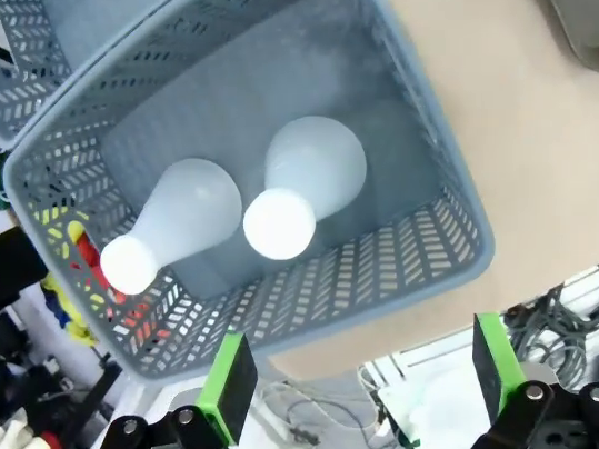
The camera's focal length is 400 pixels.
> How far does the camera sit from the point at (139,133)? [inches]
approximately 14.3 in
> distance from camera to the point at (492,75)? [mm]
approximately 289 mm
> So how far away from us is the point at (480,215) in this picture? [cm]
approximately 20.8 cm
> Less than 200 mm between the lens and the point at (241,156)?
no
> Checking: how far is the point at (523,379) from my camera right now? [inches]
approximately 3.6 in
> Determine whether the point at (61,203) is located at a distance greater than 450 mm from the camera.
no
